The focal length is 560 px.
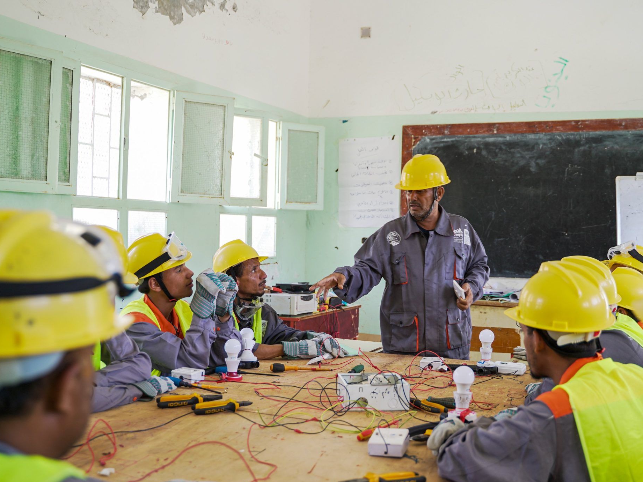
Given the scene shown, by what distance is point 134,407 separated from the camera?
7.54ft

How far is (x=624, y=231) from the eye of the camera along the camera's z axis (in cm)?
545

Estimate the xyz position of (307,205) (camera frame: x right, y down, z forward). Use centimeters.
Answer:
(-16, -42, 667)

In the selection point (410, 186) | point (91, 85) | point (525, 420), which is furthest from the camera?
point (91, 85)

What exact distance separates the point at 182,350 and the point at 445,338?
167 centimetres

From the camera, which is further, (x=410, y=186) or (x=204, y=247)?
(x=204, y=247)

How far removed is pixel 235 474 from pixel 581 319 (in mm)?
1131

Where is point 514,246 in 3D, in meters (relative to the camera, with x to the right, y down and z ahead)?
(2.12, 0.06, 6.05)

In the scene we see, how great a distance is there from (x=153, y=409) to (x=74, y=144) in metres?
2.63

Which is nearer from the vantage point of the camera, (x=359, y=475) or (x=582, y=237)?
(x=359, y=475)

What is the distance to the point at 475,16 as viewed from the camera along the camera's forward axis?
244 inches

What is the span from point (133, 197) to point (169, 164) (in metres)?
0.47

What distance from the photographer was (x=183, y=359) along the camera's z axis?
2856 millimetres

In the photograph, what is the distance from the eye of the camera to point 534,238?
596 cm

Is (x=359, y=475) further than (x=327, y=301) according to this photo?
No

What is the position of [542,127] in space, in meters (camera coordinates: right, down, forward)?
(2.38, -1.22, 5.92)

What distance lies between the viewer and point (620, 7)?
221 inches

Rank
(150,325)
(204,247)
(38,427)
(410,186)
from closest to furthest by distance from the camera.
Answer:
1. (38,427)
2. (150,325)
3. (410,186)
4. (204,247)

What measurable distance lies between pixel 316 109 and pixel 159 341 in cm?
487

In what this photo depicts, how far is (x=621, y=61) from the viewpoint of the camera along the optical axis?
5628 millimetres

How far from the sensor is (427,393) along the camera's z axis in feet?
8.21

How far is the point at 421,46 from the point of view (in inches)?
255

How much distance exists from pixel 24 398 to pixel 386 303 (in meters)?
3.00
